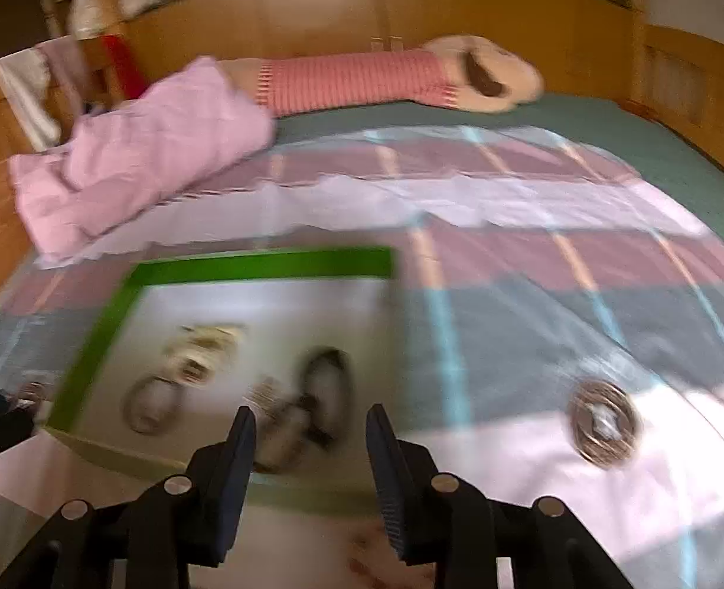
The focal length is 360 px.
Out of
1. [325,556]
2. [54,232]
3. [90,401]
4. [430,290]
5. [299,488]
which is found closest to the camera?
[299,488]

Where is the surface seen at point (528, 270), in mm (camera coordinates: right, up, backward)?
(192, 30, -386)

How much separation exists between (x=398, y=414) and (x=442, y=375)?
0.172 ft

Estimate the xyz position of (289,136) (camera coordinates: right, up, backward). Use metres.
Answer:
(-0.157, 0.368, -0.776)

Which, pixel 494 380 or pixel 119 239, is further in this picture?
pixel 119 239

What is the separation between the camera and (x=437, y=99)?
2.884 ft

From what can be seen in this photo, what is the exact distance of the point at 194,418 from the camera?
0.916 ft

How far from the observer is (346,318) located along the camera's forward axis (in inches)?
13.92

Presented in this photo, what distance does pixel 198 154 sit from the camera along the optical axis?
0.60 meters

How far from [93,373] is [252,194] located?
1.302 ft

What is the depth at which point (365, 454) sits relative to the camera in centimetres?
25.2

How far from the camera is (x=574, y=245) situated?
0.42 metres

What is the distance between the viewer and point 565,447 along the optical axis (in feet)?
0.78

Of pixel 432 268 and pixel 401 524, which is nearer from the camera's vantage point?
pixel 401 524

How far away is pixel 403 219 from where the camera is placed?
0.47m

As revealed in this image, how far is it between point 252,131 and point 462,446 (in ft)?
2.23

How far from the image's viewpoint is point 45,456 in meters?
0.24

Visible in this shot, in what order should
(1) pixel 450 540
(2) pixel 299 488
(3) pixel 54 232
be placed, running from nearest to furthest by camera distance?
(1) pixel 450 540, (2) pixel 299 488, (3) pixel 54 232

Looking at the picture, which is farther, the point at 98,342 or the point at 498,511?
the point at 98,342

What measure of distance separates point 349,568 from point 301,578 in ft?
0.11

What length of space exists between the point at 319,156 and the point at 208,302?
1.362 feet

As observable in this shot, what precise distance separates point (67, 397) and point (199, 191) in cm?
48.8

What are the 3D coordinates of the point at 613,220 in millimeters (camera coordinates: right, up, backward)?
(394, 120, -457)
